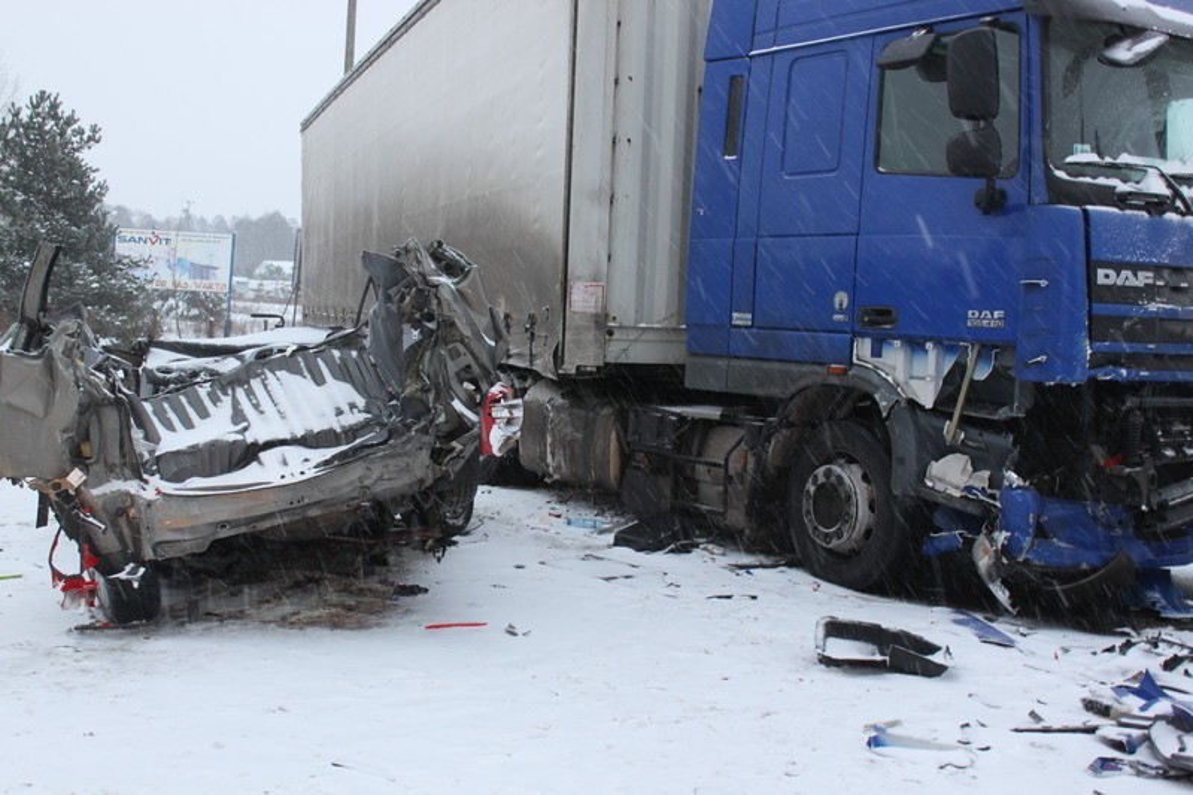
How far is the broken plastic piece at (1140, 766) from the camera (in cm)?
414.8
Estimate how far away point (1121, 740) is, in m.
4.398
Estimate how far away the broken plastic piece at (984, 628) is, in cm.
607.2
